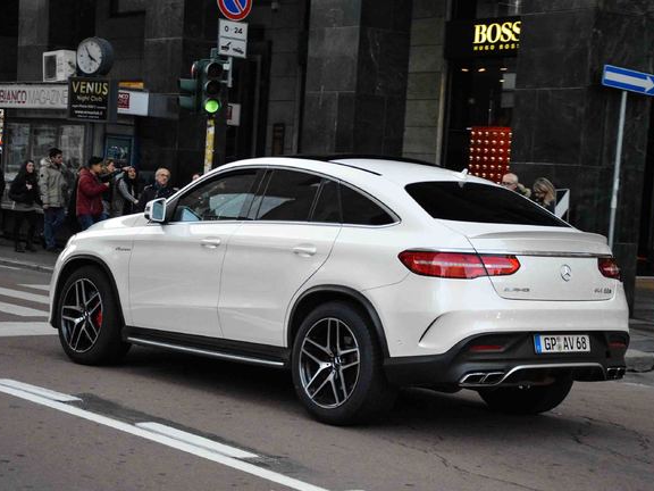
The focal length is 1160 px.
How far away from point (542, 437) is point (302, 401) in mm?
1581

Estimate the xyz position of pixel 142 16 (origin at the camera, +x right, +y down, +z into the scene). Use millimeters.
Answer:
(-4805, -5958, 30274)

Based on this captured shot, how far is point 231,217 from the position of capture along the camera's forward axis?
8371 millimetres

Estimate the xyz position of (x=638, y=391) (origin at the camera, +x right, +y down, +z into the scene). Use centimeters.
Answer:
(283, 132, 1053)

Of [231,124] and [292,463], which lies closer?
[292,463]

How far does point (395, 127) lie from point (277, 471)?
15124 millimetres

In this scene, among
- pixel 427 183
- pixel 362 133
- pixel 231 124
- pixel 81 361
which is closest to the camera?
pixel 427 183

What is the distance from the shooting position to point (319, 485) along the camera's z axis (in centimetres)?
583

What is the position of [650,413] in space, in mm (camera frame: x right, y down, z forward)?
(2549, 1321, 9152)

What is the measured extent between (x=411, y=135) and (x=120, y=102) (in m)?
6.21

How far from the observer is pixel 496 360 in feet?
22.6

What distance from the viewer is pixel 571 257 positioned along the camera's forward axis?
24.0ft

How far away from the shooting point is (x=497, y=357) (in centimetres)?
688

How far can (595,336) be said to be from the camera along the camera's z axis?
7390 millimetres

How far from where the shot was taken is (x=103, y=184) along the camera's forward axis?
19753 millimetres

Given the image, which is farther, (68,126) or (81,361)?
(68,126)

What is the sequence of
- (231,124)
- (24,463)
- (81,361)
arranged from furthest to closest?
(231,124), (81,361), (24,463)

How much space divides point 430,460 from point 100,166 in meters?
14.3

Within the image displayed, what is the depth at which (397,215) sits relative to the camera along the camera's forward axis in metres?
7.30

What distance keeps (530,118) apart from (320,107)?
5.04 metres

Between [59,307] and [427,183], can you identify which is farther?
[59,307]

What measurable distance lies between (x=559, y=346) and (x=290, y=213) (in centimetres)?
205

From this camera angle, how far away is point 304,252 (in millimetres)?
7575
